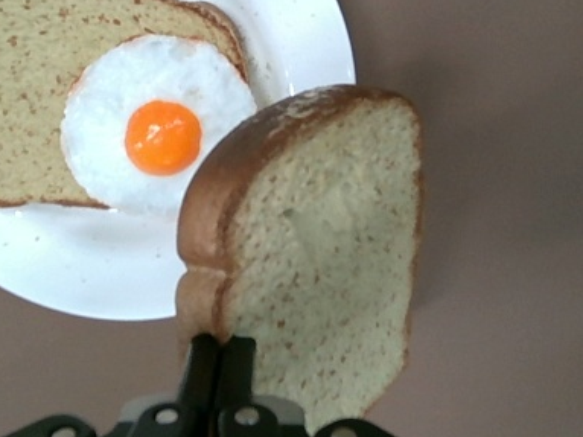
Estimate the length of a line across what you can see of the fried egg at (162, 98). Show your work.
True span ≈ 9.0 cm
Endpoints: (88, 194), (206, 43)
Span in the image = √((206 - 88)² + (194 - 43)²) = 192 px
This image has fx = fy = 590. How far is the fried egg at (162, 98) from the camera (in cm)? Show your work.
Distance from the camera = focal length · true span / span in the image = 590 · 9.0 / 192 = 27.7 cm
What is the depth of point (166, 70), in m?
0.263
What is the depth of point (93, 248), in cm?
30.5
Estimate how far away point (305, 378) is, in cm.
17.7
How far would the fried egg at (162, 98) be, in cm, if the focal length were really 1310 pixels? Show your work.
Distance from the camera = focal length · true span / span in the image = 1310 · 9.0 / 192 = 61.4 cm
